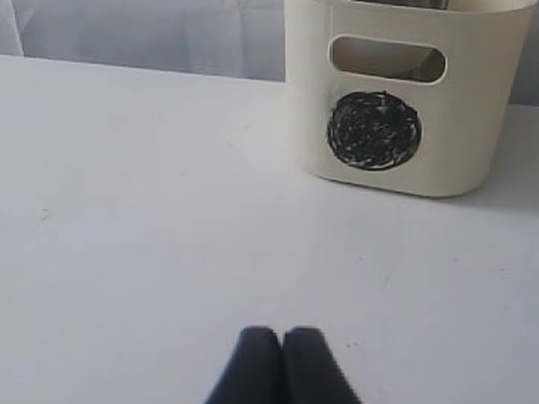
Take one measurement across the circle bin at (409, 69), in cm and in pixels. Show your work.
Physical size ≈ 15.4 cm
Opposite edges: (286, 54), (515, 72)
Size in the image = √((515 − 286)² + (72 − 54)²) = 230 px
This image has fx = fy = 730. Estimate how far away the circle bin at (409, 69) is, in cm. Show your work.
Distance = focal length × physical size ÷ size in the image = 730 × 15.4 ÷ 230 = 48.9 cm
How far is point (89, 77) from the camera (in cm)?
74.4
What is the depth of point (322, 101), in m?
0.511
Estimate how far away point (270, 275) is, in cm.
44.7
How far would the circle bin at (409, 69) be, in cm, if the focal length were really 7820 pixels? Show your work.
Distance = focal length × physical size ÷ size in the image = 7820 × 15.4 ÷ 230 = 523.6 cm
